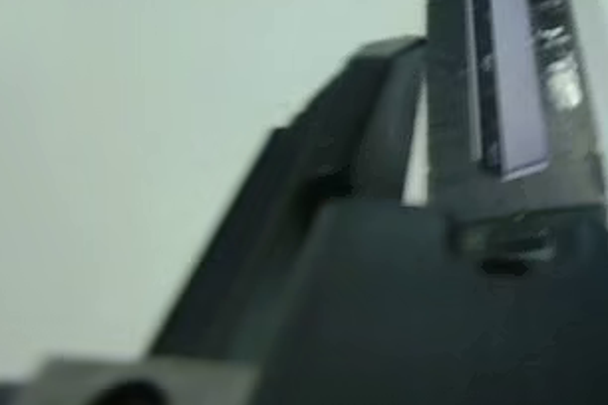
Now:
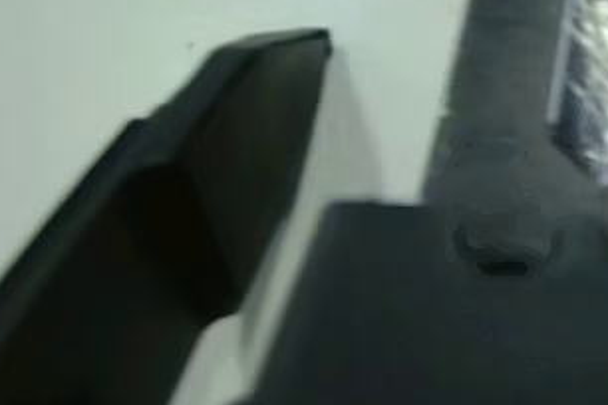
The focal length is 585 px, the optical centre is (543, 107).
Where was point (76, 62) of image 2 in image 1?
[196, 215]
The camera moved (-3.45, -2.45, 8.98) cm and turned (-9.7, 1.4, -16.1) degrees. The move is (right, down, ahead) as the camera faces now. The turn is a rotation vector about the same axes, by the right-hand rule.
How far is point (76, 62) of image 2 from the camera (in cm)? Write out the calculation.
Match in image 1: (196, 215)
Lens distortion: small
Without the rotation = (196, 215) rotated by (9.7, -1.4, 16.1) degrees = (175, 14)
Parallax in x = 175 − 76 = 99 px
Pixels from centre = 175 − 543 = -368 px
Depth = (focal length × move right − pixels from centre × move ahead) / parallax = (585 × (-3.45) − (-368) × 8.98) / 99 = (-2018.25 − (-3304.64)) / 99 = 1286.39 / 99 = 13.0 cm
